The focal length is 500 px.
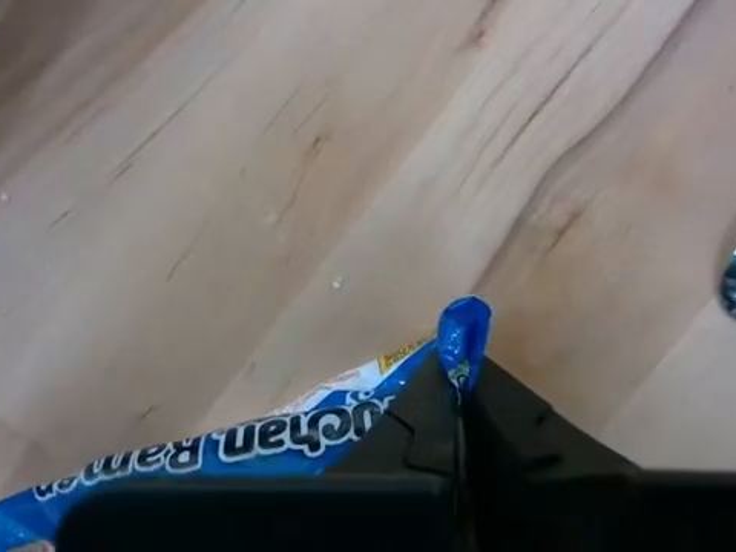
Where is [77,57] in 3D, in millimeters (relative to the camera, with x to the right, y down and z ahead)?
(-63, -48, 113)

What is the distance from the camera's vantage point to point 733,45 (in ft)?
0.384

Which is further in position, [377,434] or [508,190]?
[508,190]

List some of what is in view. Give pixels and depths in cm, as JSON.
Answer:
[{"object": "packet", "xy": [216, 451], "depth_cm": 11.7}]

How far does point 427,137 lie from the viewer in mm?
118

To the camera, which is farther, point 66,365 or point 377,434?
point 66,365

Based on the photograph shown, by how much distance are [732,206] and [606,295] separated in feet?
0.133

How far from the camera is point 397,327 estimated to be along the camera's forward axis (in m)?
0.124

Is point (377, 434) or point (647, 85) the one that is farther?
point (647, 85)

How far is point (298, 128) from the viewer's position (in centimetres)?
11.6

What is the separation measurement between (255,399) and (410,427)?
6.6 centimetres

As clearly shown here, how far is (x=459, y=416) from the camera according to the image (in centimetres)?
9.0

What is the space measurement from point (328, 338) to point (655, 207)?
8.9 cm

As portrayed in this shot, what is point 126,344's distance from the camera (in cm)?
12.2

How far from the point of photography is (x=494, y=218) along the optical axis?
0.396ft

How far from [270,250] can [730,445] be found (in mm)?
137

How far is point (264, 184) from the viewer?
118 mm

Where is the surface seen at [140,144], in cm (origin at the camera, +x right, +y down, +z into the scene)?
(-5.1, -3.0, 11.6)
